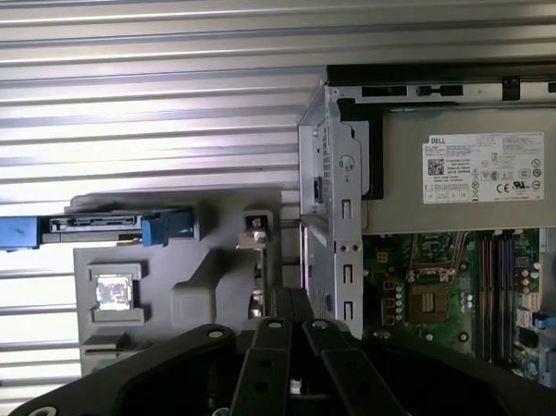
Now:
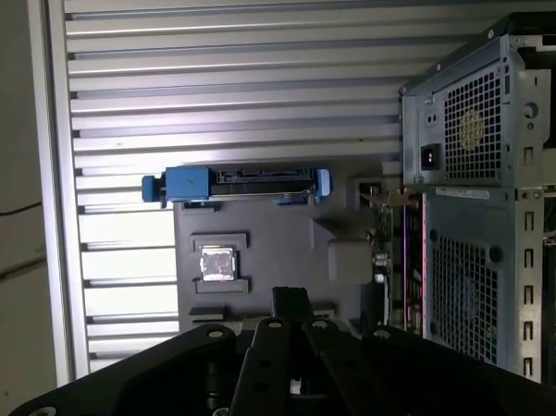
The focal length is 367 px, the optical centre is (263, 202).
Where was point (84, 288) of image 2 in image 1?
out of view
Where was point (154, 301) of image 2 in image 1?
[55, 328]
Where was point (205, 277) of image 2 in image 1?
[101, 306]
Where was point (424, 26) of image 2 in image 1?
[321, 54]
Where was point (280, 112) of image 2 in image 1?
[178, 141]
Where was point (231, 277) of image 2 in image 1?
[127, 306]
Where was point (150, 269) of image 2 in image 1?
[51, 297]
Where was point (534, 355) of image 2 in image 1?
hidden
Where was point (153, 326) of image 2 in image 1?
[54, 354]
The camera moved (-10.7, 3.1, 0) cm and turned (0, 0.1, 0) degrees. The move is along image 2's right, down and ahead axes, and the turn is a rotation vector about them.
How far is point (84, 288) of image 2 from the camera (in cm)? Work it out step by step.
Match in image 1: out of view, so can't triangulate
Depth by eye ≈ 38.6 cm
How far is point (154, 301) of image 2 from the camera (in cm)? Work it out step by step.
Match in image 1: (55, 328)
Lens distortion: small
With the camera's turn undone = (55, 328) rotated by (0, -0.1, 0) degrees = (54, 328)
Parallax in x = 54 − 154 = -100 px
Pixels from centre = 54 − 263 = -209 px
Depth = (focal length × move right − pixels from centre × move ahead) ÷ parallax = (367 × (-10.7) − (-209) × 0) ÷ (-100) = (-3926.9 − 0) ÷ (-100) = -3926.9 ÷ (-100) = 39.3 cm
